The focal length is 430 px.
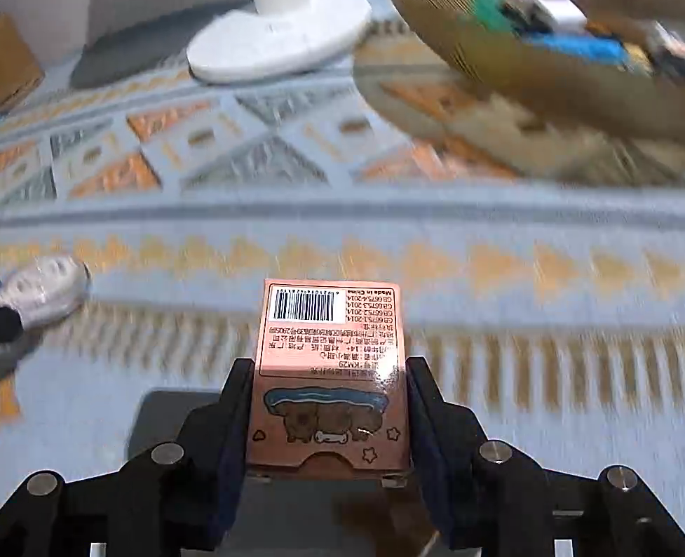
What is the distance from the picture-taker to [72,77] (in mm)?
403

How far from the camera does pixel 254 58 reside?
27.3 centimetres

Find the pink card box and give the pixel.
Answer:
(329, 380)

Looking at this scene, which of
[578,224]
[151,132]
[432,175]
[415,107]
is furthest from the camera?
[151,132]

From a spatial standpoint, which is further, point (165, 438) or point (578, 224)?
point (578, 224)

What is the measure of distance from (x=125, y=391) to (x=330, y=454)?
0.11 m

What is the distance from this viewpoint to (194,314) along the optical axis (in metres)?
0.18

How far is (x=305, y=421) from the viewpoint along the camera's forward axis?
0.10m

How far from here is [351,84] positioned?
25.9 cm

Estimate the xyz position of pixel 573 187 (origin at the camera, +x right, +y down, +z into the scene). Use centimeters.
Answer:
(11.0, -4.2, 18.1)

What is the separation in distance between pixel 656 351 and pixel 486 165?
0.12m

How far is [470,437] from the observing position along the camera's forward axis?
0.08 m

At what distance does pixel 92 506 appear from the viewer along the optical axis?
2.48 inches

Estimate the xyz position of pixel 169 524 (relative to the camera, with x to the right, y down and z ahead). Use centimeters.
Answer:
(-2.9, 4.2, 6.1)

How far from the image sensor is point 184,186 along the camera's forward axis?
0.23 metres

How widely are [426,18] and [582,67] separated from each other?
3.02 inches

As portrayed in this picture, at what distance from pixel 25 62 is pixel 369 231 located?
0.54 m

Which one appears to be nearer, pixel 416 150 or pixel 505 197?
pixel 505 197
